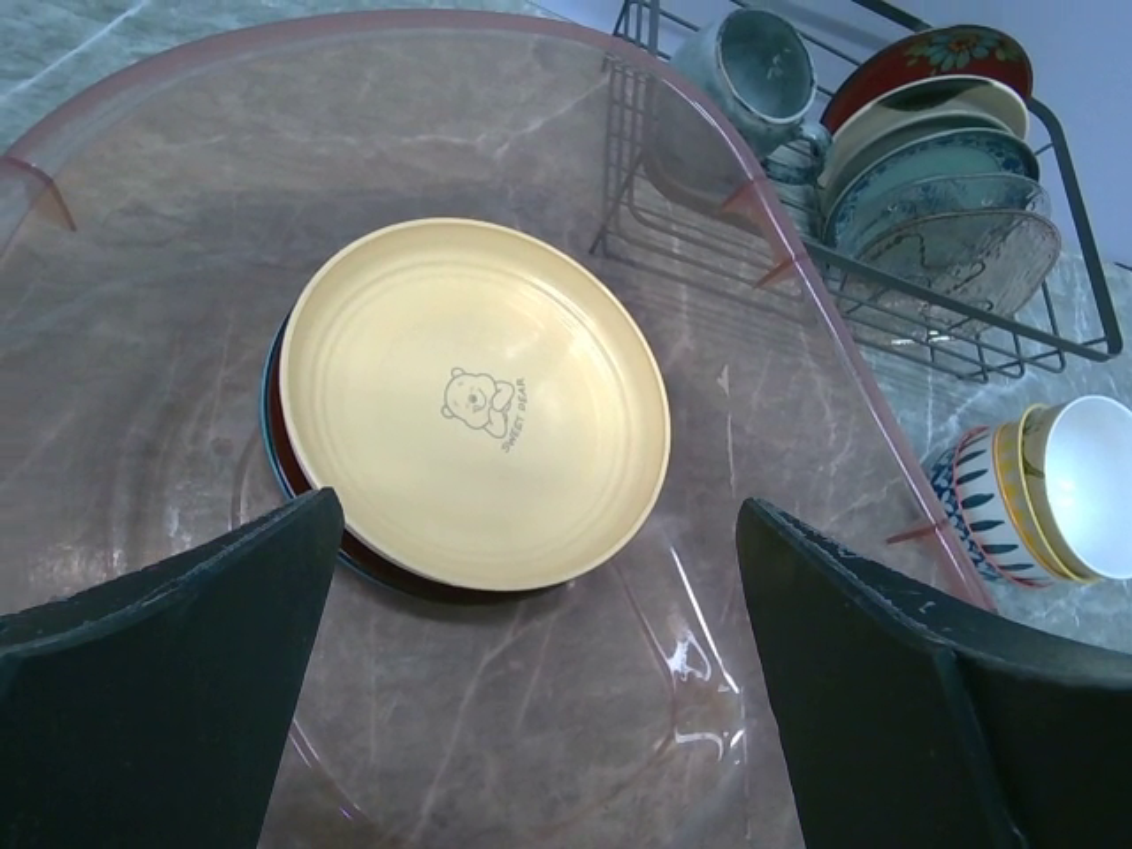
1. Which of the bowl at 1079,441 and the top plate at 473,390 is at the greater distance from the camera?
bowl
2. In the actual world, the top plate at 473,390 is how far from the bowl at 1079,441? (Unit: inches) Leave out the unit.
15.1
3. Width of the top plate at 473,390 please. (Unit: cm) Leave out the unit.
19.5
